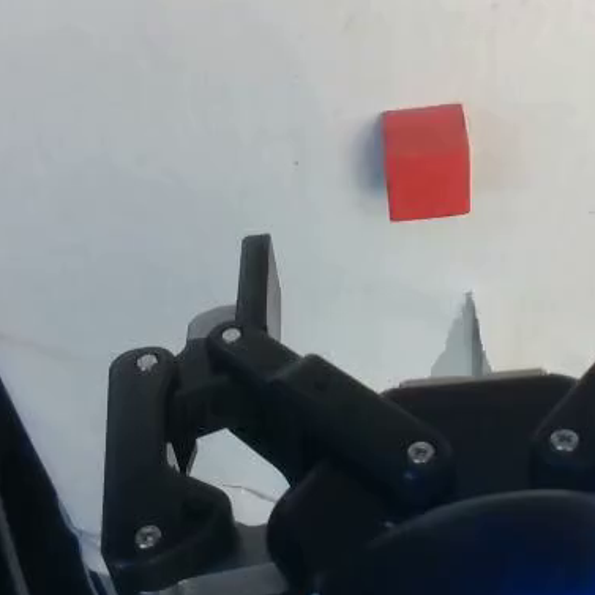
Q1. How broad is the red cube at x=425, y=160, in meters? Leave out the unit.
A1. 0.049

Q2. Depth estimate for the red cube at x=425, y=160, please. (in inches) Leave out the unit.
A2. 22.0

